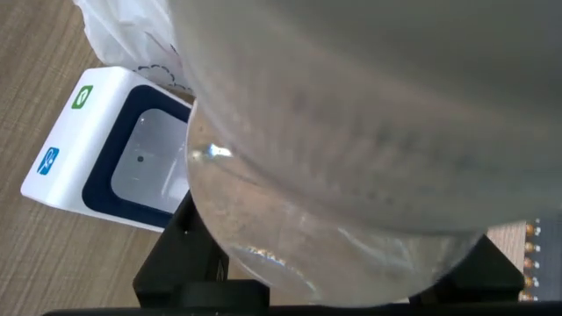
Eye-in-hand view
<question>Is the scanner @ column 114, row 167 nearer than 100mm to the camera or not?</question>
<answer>No</answer>
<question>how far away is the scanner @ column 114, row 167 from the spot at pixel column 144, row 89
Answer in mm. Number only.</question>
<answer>63</answer>
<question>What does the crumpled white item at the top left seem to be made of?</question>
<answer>It seems to be made of thin plastic, like a bag.</answer>
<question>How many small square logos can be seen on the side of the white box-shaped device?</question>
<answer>Two logos</answer>
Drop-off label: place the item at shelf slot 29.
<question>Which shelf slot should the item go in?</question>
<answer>Slot 29</answer>
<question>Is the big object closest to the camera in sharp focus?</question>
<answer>No, the part nearest the camera is quite blurry.</answer>
